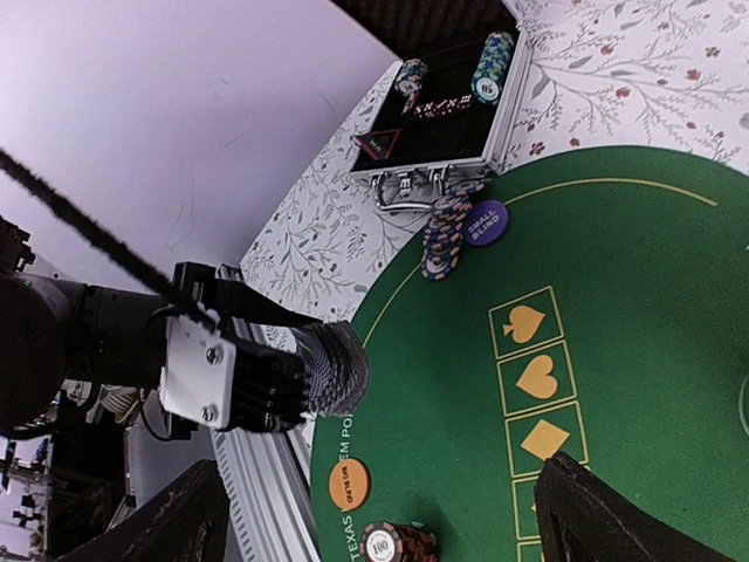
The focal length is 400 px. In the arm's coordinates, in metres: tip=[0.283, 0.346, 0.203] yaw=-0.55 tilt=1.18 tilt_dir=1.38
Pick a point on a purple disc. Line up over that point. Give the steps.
Purple disc: at (487, 221)
Going straight down, the gripper lands at: (572, 484)
Error right in the image ≈ -0.021 m
Error up in the image ≈ 0.227 m
Image right, in the arm's axes = (cos(yaw), sin(yaw)) = (cos(-0.55), sin(-0.55)) = (0.853, -0.523)
Image up, in the arm's axes = (-sin(yaw), cos(yaw)) = (0.523, 0.853)
Move = error right × image right + error up × image up = -0.021 × (0.853, -0.523) + 0.227 × (0.523, 0.853) = (0.101, 0.205) m
New position = tip + move = (0.283, 0.346) + (0.101, 0.205) = (0.384, 0.551) m
Distance to move = √(0.101² + 0.205²) = 0.229 m
Lined up before the move (within 0.02 m)? 0.229 ≥ 0.02, so no
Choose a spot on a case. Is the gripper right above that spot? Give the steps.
Case: at (430, 157)
Going straight down, the gripper lands at: (572, 484)
Error right in the image ≈ -0.049 m
Error up in the image ≈ 0.309 m
Image right, in the arm's axes = (cos(yaw), sin(yaw)) = (cos(-0.55), sin(-0.55)) = (0.853, -0.523)
Image up, in the arm's axes = (-sin(yaw), cos(yaw)) = (0.523, 0.853)
Move = error right × image right + error up × image up = -0.049 × (0.853, -0.523) + 0.309 × (0.523, 0.853) = (0.120, 0.289) m
New position = tip + move = (0.283, 0.346) + (0.120, 0.289) = (0.403, 0.635) m
Distance to move = √(0.120² + 0.289²) = 0.313 m
Lined up (within 0.02 m)? 0.313 ≥ 0.02, so no
